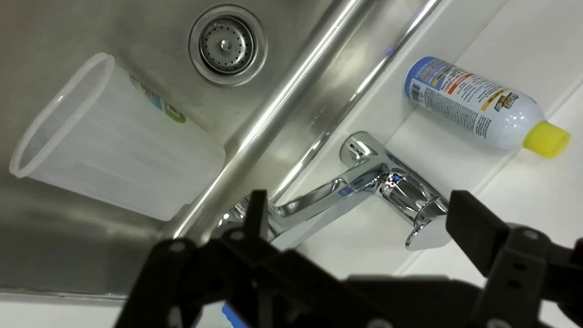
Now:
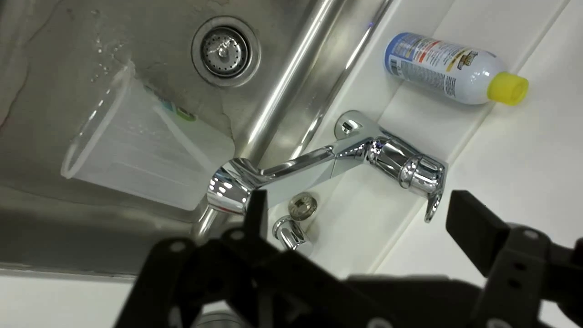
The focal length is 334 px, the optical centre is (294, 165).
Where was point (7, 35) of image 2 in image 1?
out of view
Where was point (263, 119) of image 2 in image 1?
[259, 126]
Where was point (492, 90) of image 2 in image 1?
[529, 139]
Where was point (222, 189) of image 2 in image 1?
hidden
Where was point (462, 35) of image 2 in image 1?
[490, 68]
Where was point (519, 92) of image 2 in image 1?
[559, 146]
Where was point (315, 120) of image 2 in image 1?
[320, 138]
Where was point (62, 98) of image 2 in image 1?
[22, 75]
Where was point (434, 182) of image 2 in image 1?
hidden
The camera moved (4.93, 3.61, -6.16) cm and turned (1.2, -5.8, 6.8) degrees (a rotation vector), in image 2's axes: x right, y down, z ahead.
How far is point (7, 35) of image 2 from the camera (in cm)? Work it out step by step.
In image 1: out of view, so can't triangulate
Depth by eye ≈ 41.6 cm
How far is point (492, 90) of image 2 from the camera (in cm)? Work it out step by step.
In image 1: (529, 139)
Lens distortion: small
Corrected for the turn = (529, 139) rotated by (-1.2, 5.8, -6.8) degrees = (578, 112)
Shift in x = 578 − 492 = 86 px
Pixels from centre = 578 − 294 = 284 px
Depth = (focal length × move right − pixels from centre × move ahead) / shift = (334 × 4.93 − 284 × (-6.16)) / 86 = (1646.62 − (-1749.44)) / 86 = 3396.06 / 86 = 39.5 cm
